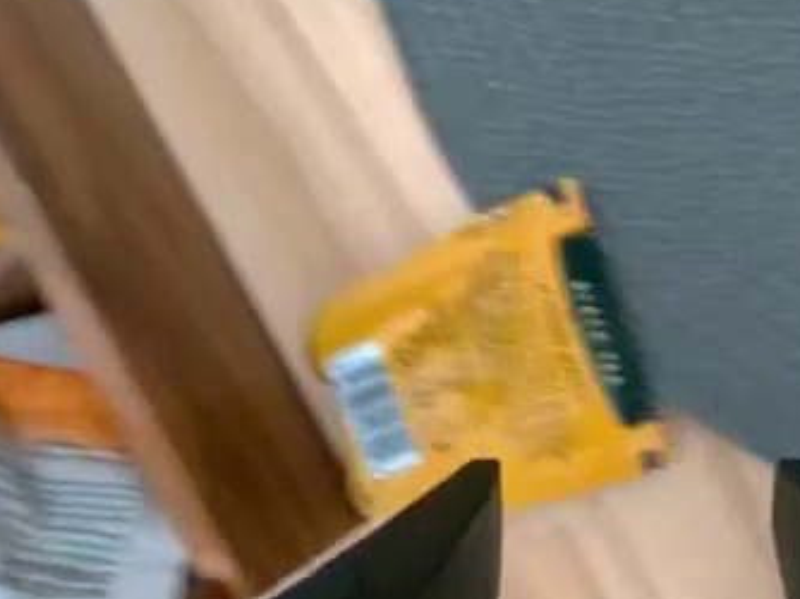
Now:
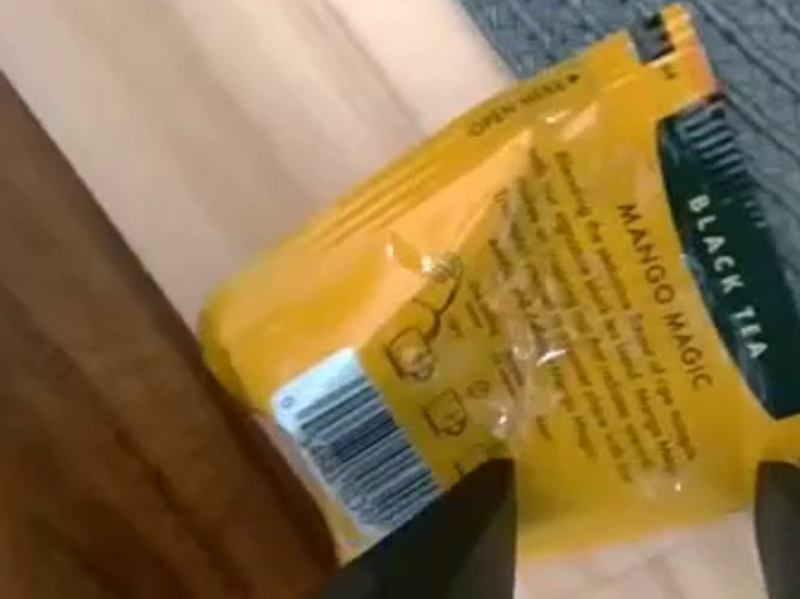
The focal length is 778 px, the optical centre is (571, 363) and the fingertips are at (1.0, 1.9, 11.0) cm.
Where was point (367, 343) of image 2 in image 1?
[386, 345]
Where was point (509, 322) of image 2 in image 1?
[469, 346]
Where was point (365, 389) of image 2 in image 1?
[379, 365]
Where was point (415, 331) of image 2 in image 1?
[415, 343]
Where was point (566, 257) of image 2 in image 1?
[504, 311]
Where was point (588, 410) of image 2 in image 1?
[511, 409]
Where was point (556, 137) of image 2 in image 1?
[502, 244]
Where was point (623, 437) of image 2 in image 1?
[532, 430]
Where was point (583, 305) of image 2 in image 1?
[512, 341]
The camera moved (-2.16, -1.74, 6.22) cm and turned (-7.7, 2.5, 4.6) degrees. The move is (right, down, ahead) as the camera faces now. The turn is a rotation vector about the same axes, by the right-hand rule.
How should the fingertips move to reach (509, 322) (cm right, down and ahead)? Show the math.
Same point in image 1: (469, 346)
Lens distortion: small
Corrected for the turn = (469, 346) rotated by (7.7, -2.5, -4.6) degrees = (428, 250)
Parallax in x = 428 - 509 = -81 px
Pixels from centre = 428 - 571 = -143 px
Depth = (focal length * move right - pixels from centre * move ahead) / parallax = (778 * (-2.16) - (-143) * 6.22) / (-81) = (-1680.48 - (-889.46)) / (-81) = -791.02 / (-81) = 9.8 cm
Right of the camera = (x - centre x) * depth / focal length = (509 - 571) * 9.8 / 778 = -0.8 cm
Down from the camera = (y - centre y) * depth / focal length = (322 - 363) * 9.8 / 778 = -0.5 cm
From the fingertips = (right, down, depth) - fingertips = (-0.8, -0.5, 9.8) - (1.0, 1.9, 11.0) = (-1.8, -2.4, -1.2) cm
Would the fingertips close on that exact spot? no
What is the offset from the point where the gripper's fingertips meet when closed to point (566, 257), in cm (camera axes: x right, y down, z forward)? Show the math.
Same point in image 1: (504, 311)
Lens distortion: small
Corrected for the turn = (504, 311) rotated by (7.7, -2.5, -4.6) degrees = (460, 211)
Parallax in x = 460 - 566 = -106 px
Pixels from centre = 460 - 571 = -111 px
Depth = (focal length * move right - pixels from centre * move ahead) / parallax = (778 * (-2.16) - (-111) * 6.22) / (-106) = (-1680.48 - (-690.42)) / (-106) = -990.06 / (-106) = 9.3 cm
Right of the camera = (x - centre x) * depth / focal length = (566 - 571) * 9.3 / 778 = -0.1 cm
Down from the camera = (y - centre y) * depth / focal length = (257 - 363) * 9.3 / 778 = -1.3 cm
From the fingertips = (right, down, depth) - fingertips = (-0.1, -1.3, 9.3) - (1.0, 1.9, 11.0) = (-1.1, -3.2, -1.7) cm
Would the fingertips close on that exact spot? no
